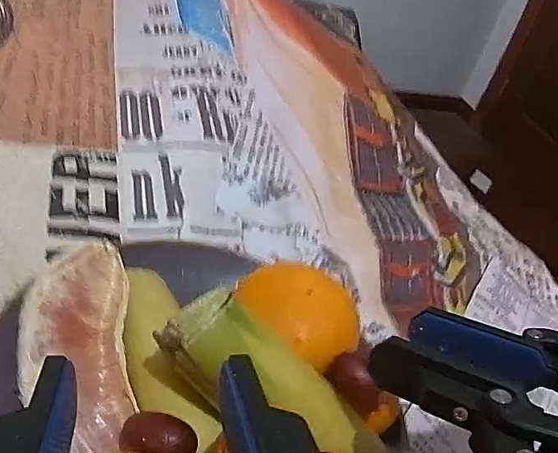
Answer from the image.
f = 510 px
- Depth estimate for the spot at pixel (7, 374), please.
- Roughly 6.8 in from the viewpoint.
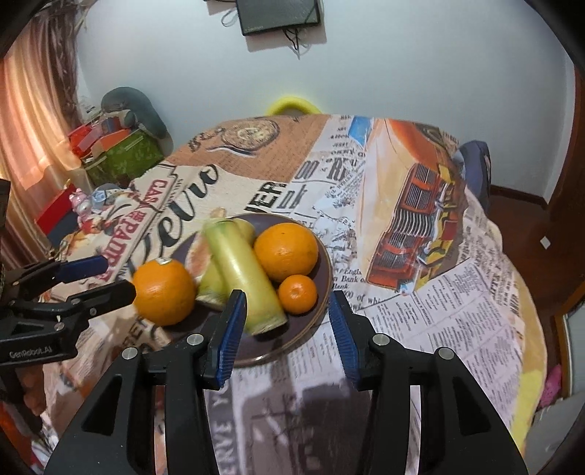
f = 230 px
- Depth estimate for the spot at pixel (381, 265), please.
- Roughly 8.8 in from the viewpoint.
